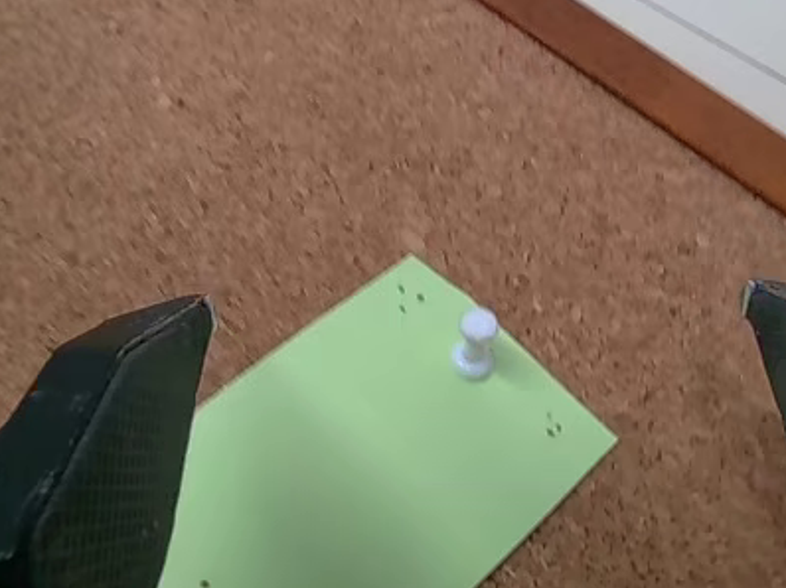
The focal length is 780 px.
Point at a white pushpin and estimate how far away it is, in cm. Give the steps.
Position in the image: (480, 326)
Endpoints: (470, 377), (480, 309)
Size in pixels = sqrt((480 - 470)^2 + (377 - 309)^2) = 69 px
Real size: about 1.3 cm
Depth = focal length * real size / size in pixels = 780 * 1.3 / 69 = 14.7 cm
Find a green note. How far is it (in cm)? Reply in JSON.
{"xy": [362, 480], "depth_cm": 12.7}
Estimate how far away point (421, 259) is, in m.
0.153
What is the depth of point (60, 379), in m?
0.074
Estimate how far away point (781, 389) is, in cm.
9.5
